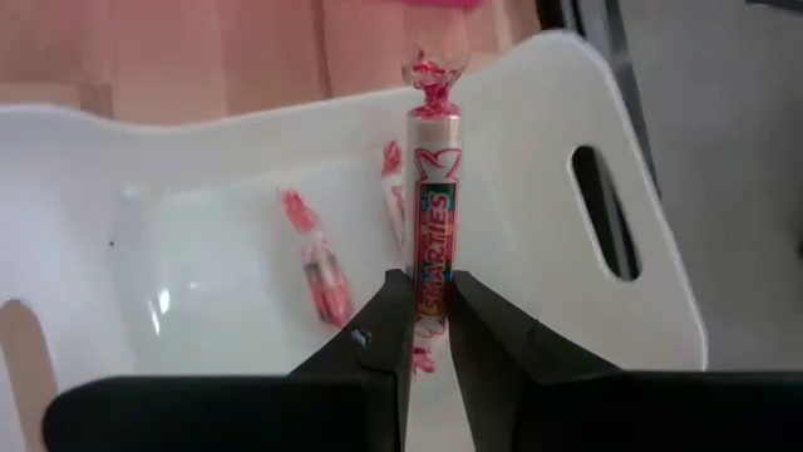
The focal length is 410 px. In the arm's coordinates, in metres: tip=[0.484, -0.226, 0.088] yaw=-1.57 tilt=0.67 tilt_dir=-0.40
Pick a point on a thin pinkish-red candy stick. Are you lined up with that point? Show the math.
Thin pinkish-red candy stick: pixel (433, 188)
Where the gripper would land, going straight down: (438, 293)
Error right in the image ≈ -0.010 m
Error up in the image ≈ 0.022 m
Image right, in the arm's axes = (cos(yaw), sin(yaw)) = (cos(-1.57), sin(-1.57)) = (0.001, -1.000)
Image up, in the arm's axes = (-sin(yaw), cos(yaw)) = (1.000, 0.001)
Move = error right × image right + error up × image up = -0.010 × (0.001, -1.000) + 0.022 × (1.000, 0.001) = (0.022, 0.010) m
New position = tip + move = (0.484, -0.226) + (0.022, 0.010) = (0.506, -0.216) m
Distance to move = √(0.022² + 0.010²) = 0.024 m
Lined up (within 0.02 m)? 0.024 ≥ 0.02, so no
